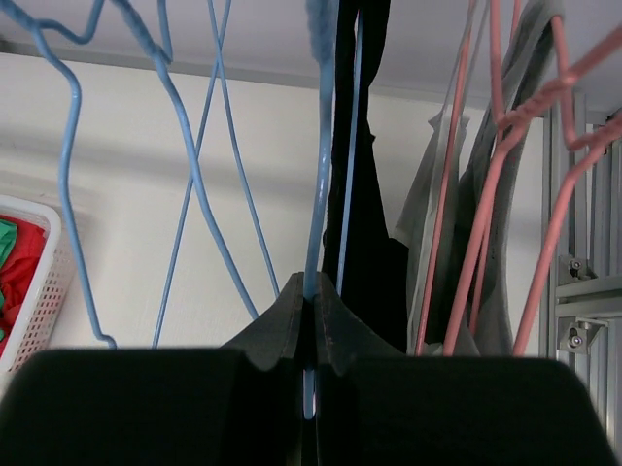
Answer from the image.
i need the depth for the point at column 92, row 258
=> 58.7cm
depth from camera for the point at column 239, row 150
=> 61.2cm
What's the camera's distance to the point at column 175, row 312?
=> 55.5cm
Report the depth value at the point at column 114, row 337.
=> 55.3cm
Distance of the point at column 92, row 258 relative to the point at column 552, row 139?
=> 72.2cm
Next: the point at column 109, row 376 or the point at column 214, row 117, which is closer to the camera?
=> the point at column 109, row 376
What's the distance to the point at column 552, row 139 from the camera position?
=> 55.8cm
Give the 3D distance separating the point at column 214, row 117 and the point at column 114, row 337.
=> 37.8cm
